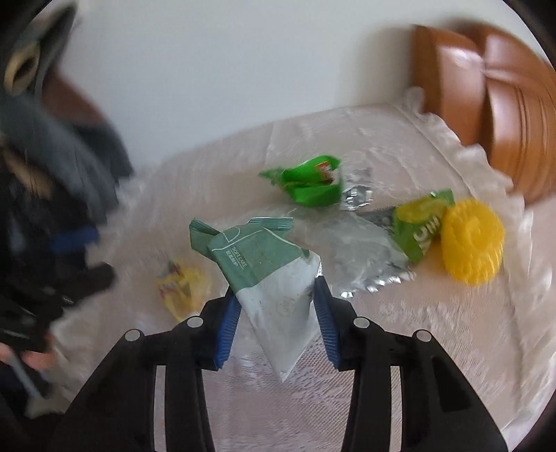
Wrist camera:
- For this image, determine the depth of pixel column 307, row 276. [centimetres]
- 11.1 cm.
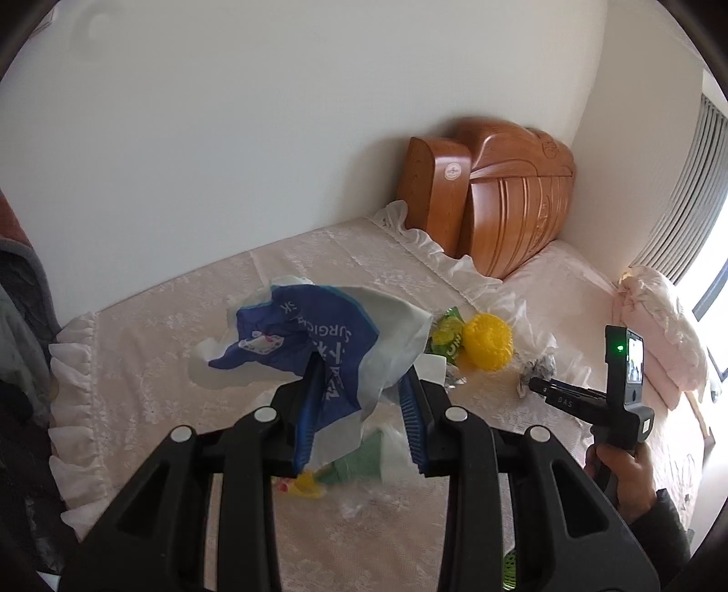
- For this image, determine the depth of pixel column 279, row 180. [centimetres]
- 42.1 cm.
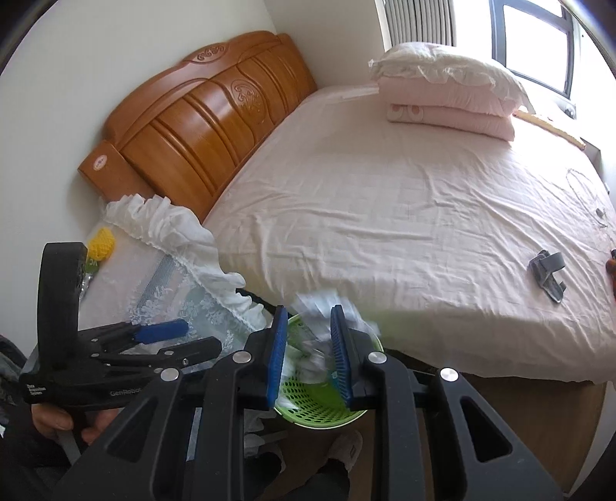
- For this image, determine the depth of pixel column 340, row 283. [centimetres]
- 57.3 cm.
